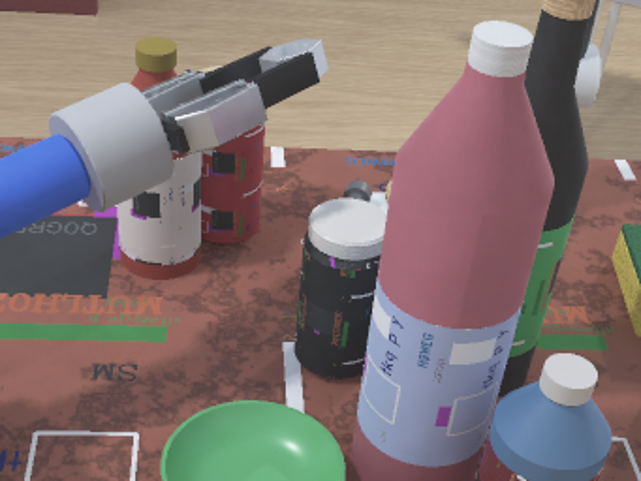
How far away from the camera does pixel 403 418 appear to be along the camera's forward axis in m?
0.635

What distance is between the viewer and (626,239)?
89.3cm

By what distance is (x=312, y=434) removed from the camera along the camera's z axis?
699 millimetres

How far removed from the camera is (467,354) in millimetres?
599

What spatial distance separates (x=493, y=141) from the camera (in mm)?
538

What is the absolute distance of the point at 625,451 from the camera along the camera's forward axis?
0.735m

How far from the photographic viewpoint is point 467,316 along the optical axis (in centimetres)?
58.2

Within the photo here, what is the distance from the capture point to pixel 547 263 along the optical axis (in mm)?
706

